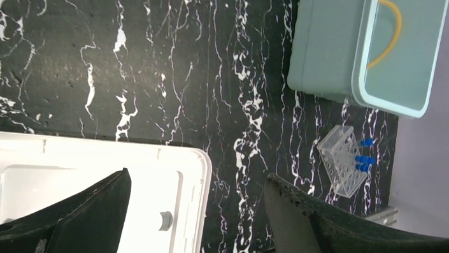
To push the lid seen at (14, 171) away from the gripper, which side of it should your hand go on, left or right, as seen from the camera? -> right
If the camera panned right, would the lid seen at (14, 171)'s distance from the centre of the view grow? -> yes
